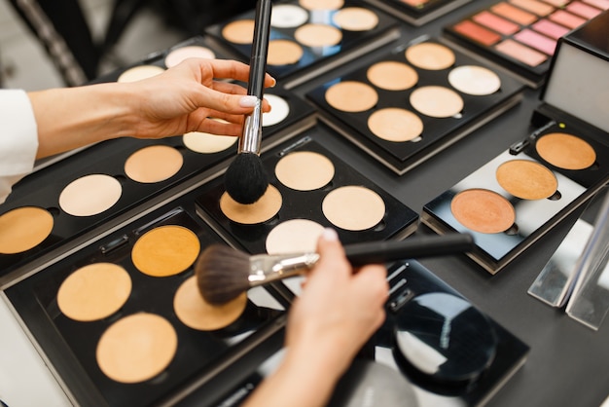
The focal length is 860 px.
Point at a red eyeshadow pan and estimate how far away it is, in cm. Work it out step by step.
Pixel: (477, 32)
Edges: (455, 24), (498, 40)
Apparent size = sqrt((498 - 455)^2 + (40 - 24)^2) = 46 px
Physical size: about 4.5 cm
Distance = focal length * physical size / apparent size = 860 * 4.5 / 46 = 84.1 cm
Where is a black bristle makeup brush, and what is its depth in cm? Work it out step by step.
Pixel: (270, 268)
Edges: (197, 277), (473, 240)
Apparent size = sqrt((473 - 197)^2 + (277 - 240)^2) = 278 px
Physical size: about 18.3 cm
Distance = focal length * physical size / apparent size = 860 * 18.3 / 278 = 56.6 cm
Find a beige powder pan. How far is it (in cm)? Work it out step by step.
Pixel: (136, 348)
Edges: (98, 364), (174, 330)
Apparent size = sqrt((174 - 98)^2 + (364 - 330)^2) = 83 px
Physical size: about 5.7 cm
Distance = focal length * physical size / apparent size = 860 * 5.7 / 83 = 59.1 cm
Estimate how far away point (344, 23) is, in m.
0.884
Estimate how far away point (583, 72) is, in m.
0.729
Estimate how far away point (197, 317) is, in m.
0.608
